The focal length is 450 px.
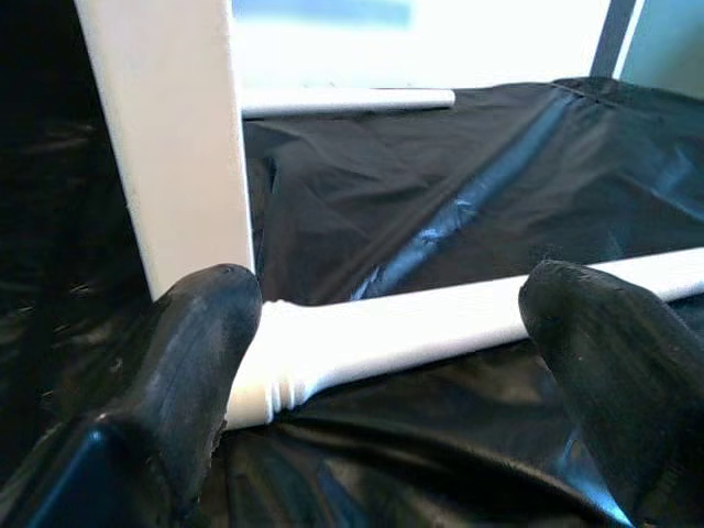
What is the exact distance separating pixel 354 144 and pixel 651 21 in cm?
83.2

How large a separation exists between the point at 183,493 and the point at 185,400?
0.046 ft

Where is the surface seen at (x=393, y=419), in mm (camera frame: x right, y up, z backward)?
(16, -73, -206)

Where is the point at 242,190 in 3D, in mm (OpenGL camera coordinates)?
(-40, 24, -153)

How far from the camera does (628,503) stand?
6.8 centimetres

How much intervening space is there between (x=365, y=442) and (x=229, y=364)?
0.13 metres

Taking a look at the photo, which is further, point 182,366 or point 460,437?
point 460,437

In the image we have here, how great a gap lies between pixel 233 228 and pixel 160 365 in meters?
0.10

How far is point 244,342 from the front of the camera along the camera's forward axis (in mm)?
91

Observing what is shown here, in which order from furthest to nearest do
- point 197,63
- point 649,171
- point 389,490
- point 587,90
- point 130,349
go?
point 587,90 → point 649,171 → point 389,490 → point 197,63 → point 130,349

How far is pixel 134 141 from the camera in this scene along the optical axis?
0.14 meters

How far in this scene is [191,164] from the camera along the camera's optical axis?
143 mm

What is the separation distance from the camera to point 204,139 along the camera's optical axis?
14.0cm

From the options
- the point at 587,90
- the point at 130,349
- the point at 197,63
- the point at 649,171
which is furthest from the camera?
the point at 587,90

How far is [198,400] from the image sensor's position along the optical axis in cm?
6.8

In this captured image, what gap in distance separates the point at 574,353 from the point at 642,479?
2.2cm

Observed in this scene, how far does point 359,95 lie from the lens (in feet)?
2.10

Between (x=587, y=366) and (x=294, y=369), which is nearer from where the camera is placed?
(x=587, y=366)

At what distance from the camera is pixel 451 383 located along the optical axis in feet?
0.75

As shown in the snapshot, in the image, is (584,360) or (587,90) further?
(587,90)

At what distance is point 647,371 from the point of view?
0.06m

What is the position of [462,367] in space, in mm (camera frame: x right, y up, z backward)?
(55, -56, -237)

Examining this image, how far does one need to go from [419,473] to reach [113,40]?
0.614 feet
